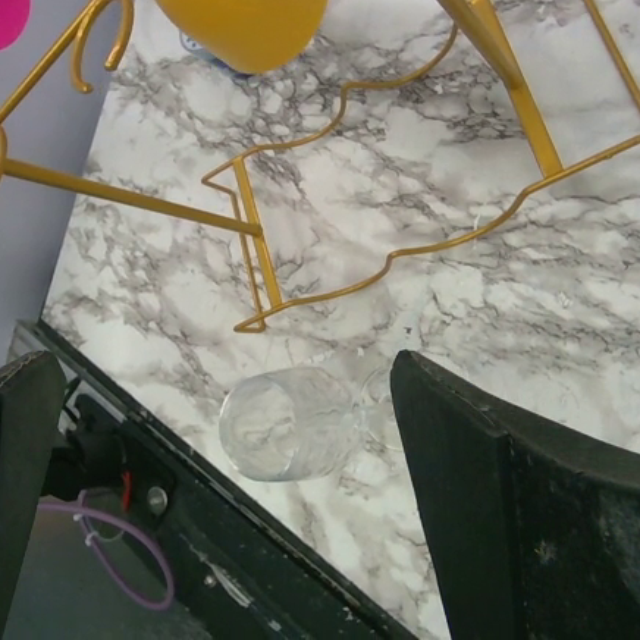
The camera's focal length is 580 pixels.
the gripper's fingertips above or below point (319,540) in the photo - Above
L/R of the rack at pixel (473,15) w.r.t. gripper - Right
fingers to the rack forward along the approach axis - 222 millimeters
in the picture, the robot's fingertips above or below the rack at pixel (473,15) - Below
